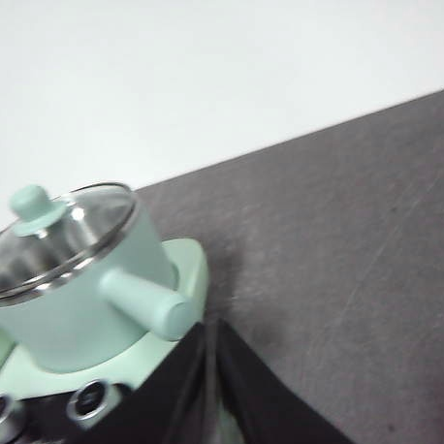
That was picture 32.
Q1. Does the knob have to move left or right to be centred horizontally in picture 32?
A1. Right

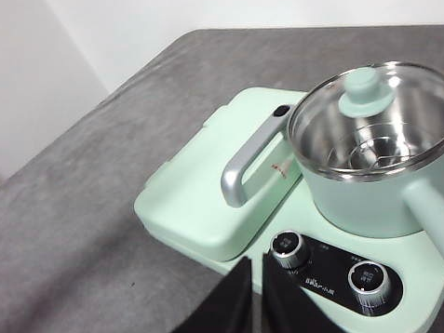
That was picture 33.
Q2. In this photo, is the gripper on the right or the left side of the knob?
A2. Left

